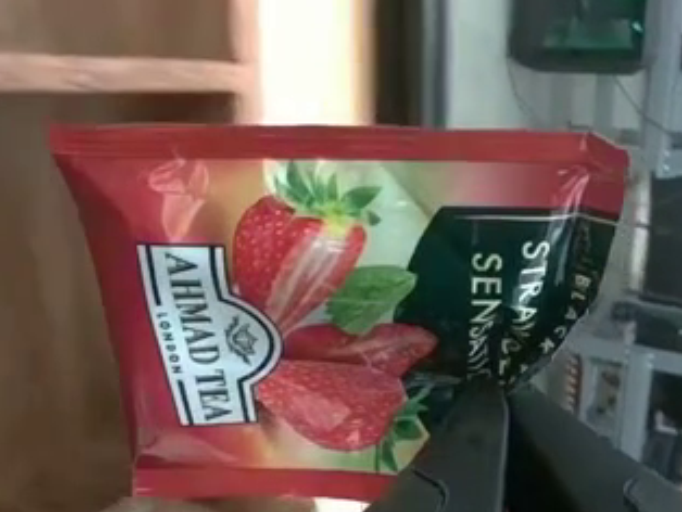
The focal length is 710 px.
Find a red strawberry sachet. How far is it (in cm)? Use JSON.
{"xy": [342, 267], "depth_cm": 9.7}
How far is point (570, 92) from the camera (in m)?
3.016
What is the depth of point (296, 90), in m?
0.207
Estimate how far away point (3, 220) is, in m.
0.131
